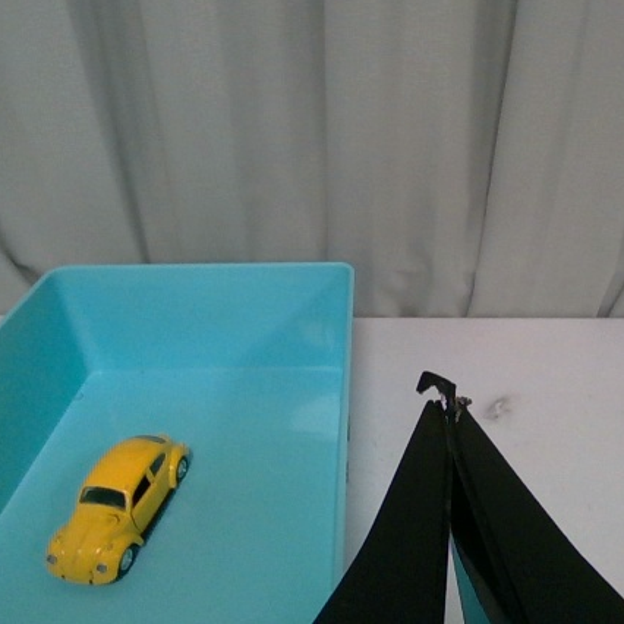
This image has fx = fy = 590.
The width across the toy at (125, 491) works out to 45 millimeters.
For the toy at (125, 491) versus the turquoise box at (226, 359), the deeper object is the turquoise box.
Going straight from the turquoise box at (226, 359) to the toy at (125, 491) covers 175 millimeters.
